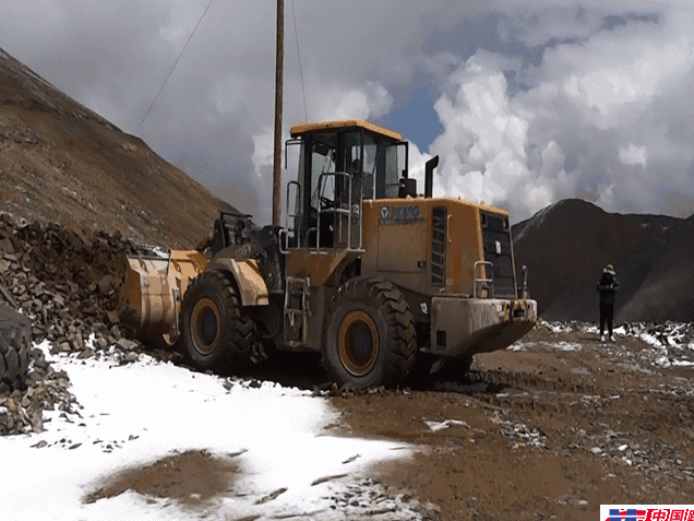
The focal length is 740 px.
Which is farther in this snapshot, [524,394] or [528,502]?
[524,394]

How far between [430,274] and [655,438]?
10.1ft

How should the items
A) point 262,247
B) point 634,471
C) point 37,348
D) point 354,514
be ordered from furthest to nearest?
1. point 262,247
2. point 37,348
3. point 634,471
4. point 354,514

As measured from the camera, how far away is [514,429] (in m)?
6.89

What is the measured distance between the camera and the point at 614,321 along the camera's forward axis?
81.5ft

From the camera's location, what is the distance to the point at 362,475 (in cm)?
534

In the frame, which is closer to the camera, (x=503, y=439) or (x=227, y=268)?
(x=503, y=439)

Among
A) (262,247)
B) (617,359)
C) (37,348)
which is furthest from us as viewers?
(617,359)

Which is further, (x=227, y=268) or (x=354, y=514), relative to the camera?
(x=227, y=268)

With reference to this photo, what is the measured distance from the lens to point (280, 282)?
9941 mm

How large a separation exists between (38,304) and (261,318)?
2.92m

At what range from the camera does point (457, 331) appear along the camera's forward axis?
8.26 m

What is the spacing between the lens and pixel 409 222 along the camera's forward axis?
8.93 meters

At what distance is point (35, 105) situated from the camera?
143 ft

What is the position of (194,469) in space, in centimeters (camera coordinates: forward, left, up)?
(563, 114, -156)

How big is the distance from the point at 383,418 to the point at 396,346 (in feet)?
3.86

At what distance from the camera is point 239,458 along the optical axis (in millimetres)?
5919

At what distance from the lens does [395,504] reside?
4.77 m

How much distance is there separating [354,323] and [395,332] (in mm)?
678

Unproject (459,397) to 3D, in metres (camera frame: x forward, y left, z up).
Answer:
(8.39, -1.28, -1.54)

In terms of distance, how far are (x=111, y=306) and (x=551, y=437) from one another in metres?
6.96

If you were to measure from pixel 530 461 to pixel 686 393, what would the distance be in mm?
4936

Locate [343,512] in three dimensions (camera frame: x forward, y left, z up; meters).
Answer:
(4.65, 0.02, -1.57)
